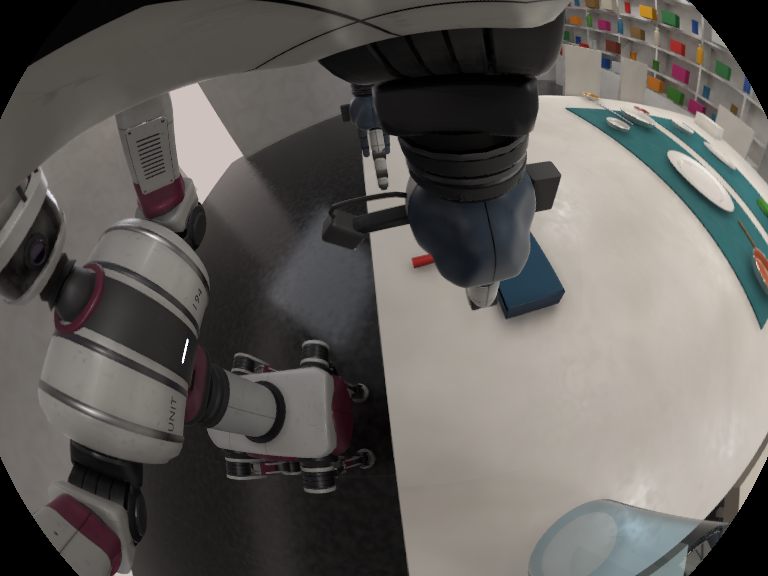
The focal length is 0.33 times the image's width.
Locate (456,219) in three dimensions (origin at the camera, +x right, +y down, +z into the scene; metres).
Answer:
(0.034, -0.032, 0.111)

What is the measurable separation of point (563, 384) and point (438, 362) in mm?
211

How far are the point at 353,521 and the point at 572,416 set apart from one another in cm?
108.8

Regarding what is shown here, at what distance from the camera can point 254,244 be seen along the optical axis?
7.080 feet

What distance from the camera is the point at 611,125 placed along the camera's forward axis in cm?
59.4

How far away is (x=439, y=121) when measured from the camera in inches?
2.95

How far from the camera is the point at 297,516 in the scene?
83.6cm

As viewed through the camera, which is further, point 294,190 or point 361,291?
point 294,190

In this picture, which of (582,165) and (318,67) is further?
(318,67)

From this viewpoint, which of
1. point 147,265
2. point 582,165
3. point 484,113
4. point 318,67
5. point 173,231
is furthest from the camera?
point 318,67

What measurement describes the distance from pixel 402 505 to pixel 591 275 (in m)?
0.522

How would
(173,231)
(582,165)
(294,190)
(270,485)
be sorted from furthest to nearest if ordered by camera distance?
1. (294,190)
2. (270,485)
3. (582,165)
4. (173,231)

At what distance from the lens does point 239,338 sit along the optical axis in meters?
1.566

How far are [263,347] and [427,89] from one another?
1664 mm

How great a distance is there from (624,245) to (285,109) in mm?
5238

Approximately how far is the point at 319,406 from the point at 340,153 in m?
2.917

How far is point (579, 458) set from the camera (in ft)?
0.759

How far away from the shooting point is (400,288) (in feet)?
1.604

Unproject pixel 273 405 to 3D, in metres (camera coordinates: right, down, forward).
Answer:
(-0.304, 0.323, 0.598)

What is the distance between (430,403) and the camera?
1.168 ft

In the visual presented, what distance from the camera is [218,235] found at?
2.588 meters

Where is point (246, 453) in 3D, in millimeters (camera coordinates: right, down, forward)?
(-464, 559, 637)

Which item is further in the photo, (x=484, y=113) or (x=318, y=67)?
(x=318, y=67)
